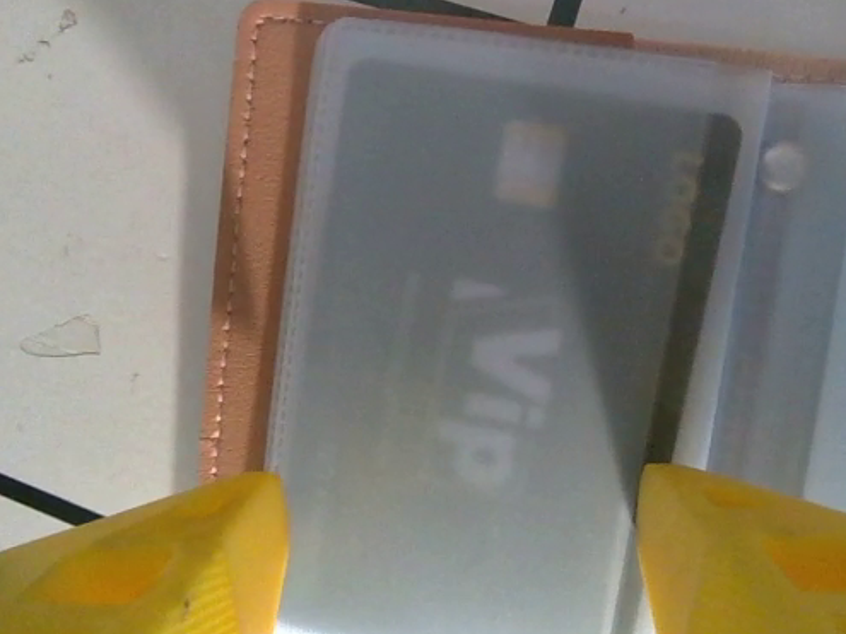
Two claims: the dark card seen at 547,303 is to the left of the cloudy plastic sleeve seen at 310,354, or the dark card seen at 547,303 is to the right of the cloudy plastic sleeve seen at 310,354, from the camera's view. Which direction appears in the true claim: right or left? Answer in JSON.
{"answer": "right"}
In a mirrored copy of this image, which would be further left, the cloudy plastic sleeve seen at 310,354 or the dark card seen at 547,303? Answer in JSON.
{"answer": "the dark card"}
